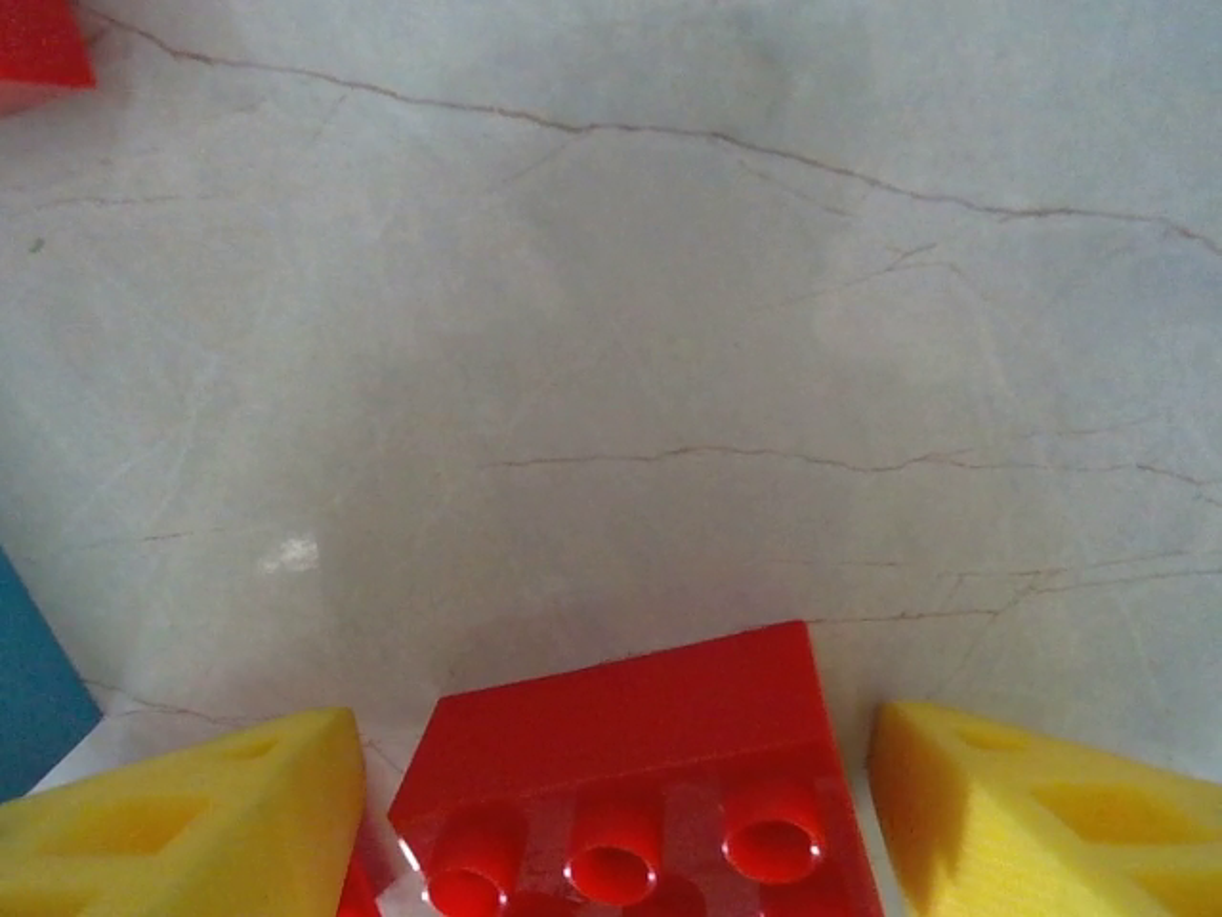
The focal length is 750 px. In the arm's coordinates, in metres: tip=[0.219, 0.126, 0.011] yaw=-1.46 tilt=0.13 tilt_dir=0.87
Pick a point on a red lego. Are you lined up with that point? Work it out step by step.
Red lego: at (663, 784)
Where the gripper would land: (614, 744)
Error right in the picture ≈ 0.006 m
Error up in the picture ≈ 0.010 m (as if seen from straight overhead; perspective puts the point's pixel below the landing spot)
Picture right, in the arm's axes = (cos(yaw), sin(yaw)) = (cos(-1.46), sin(-1.46)) = (0.111, -0.994)
Picture up, in the arm's axes = (-sin(yaw), cos(yaw)) = (0.994, 0.111)
Move = error right × picture right + error up × picture up = 0.006 × (0.111, -0.994) + 0.010 × (0.994, 0.111) = (0.011, -0.005) m
Goal = tip + move = (0.219, 0.126) + (0.011, -0.005) = (0.230, 0.121) m
Length of the move = √(0.011² + (-0.005)²) = 0.012 m
Lined up (within 0.02 m)? 0.012 < 0.02, so yes
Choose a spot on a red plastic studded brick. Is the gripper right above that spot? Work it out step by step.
Red plastic studded brick: at (44, 62)
Where the gripper would land: (614, 744)
Error right in the picture ≈ -0.048 m
Error up in the picture ≈ 0.076 m
Picture right, in the arm's axes = (cos(yaw), sin(yaw)) = (cos(-1.46), sin(-1.46)) = (0.111, -0.994)
Picture up, in the arm's axes = (-sin(yaw), cos(yaw)) = (0.994, 0.111)
Move = error right × picture right + error up × picture up = -0.048 × (0.111, -0.994) + 0.076 × (0.994, 0.111) = (0.070, 0.056) m
Goal = tip + move = (0.219, 0.126) + (0.070, 0.056) = (0.289, 0.182) m
Length of the move = √(0.070² + 0.056²) = 0.090 m
Lined up (within 0.02 m)? 0.090 ≥ 0.02, so no
